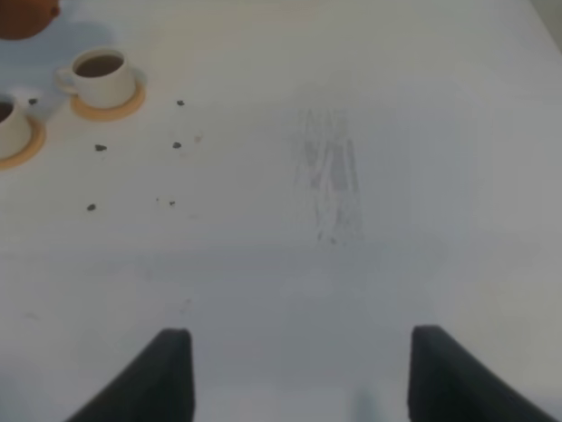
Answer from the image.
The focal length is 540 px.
> Quick check: how far is the surface at (265, 76) from the cups at (100, 73)? Report lengths in cm. Number only.
16.7
> Under 38 cm from the camera, the surface at (497, 120)?
no
